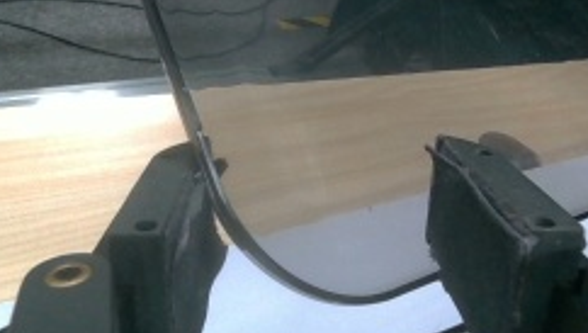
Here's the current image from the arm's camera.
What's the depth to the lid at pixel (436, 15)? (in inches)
That's 7.8 in.
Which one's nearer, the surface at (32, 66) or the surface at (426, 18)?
The closer one is the surface at (426, 18).
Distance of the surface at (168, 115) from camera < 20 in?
Yes
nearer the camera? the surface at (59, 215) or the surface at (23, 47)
The surface at (59, 215) is the nearer one.
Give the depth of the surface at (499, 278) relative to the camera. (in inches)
I'd say 2.9 in.
